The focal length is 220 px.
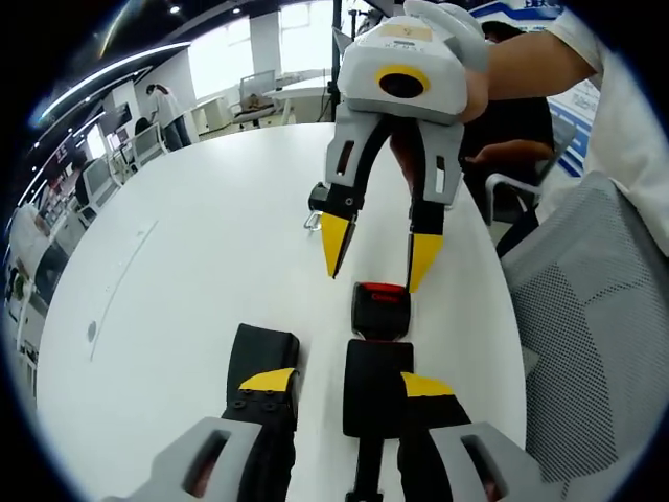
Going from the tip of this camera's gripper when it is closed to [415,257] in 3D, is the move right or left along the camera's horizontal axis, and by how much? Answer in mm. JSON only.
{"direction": "right", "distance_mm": 47}

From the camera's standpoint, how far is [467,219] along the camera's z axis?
0.285 m

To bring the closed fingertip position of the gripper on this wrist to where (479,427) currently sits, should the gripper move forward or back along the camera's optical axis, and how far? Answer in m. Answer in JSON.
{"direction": "back", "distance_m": 0.068}

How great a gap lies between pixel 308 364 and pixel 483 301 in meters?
0.189

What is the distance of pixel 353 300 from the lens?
7.51 inches

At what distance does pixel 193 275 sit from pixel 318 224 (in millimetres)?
174

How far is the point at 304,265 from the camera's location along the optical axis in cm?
23.8

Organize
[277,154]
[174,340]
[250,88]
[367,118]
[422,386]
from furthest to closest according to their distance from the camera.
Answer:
[250,88] > [277,154] > [174,340] > [367,118] > [422,386]

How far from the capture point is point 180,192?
35.8 cm

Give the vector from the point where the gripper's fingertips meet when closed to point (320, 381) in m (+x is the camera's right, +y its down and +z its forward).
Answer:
(-0.024, 0.036, 0.051)

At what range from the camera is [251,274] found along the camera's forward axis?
0.231 metres

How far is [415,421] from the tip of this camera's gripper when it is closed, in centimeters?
5.9

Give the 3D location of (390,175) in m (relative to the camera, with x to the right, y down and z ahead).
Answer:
(0.078, -0.157, 0.351)

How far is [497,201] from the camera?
2.341ft

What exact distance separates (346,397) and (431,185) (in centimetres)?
15.9

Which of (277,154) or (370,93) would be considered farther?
(277,154)

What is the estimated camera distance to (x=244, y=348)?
151 mm

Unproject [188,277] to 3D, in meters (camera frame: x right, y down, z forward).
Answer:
(-0.197, 0.013, 0.229)

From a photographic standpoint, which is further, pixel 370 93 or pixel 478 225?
pixel 478 225

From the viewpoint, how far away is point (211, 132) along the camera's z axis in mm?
2820

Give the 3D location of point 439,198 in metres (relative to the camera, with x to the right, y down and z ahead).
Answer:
(0.066, -0.048, 0.139)

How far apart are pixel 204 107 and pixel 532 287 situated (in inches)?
174.89

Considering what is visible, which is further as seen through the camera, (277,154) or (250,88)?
(250,88)

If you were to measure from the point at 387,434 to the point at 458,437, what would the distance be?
100mm

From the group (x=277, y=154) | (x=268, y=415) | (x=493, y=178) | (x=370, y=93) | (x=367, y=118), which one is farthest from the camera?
(x=493, y=178)

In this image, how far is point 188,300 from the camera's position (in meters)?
0.210

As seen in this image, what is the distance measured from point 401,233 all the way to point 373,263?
6.0 cm
